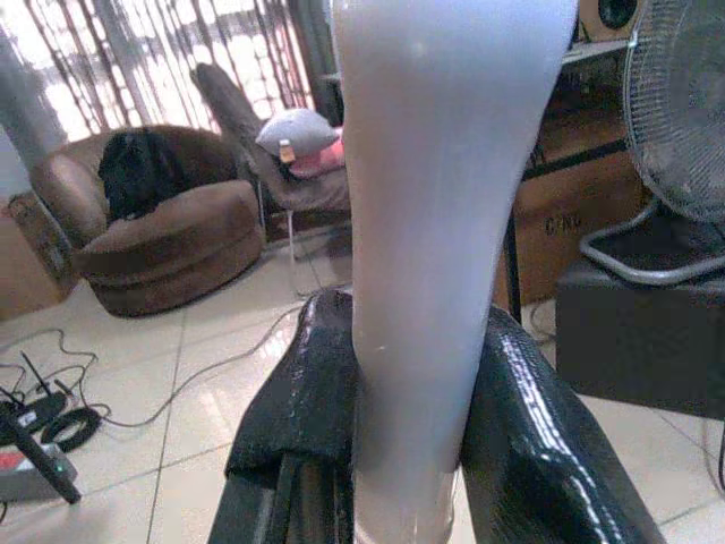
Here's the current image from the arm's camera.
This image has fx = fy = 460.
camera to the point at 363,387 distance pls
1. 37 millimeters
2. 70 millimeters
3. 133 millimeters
2. 70 millimeters
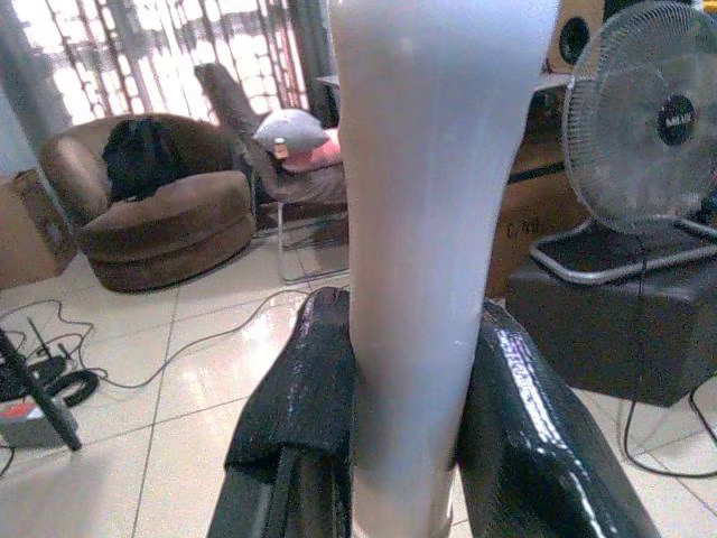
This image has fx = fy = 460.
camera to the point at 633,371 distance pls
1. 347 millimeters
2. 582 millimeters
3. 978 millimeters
3. 978 millimeters
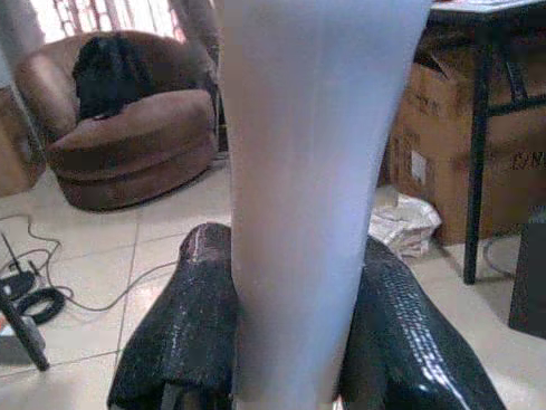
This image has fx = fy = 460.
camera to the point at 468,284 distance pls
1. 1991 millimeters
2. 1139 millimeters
2. 1139 millimeters
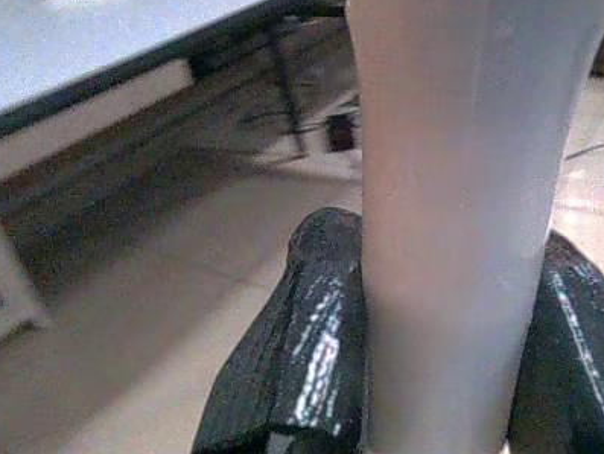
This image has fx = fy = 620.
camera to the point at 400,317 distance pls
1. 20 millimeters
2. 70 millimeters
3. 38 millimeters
2. 70 millimeters
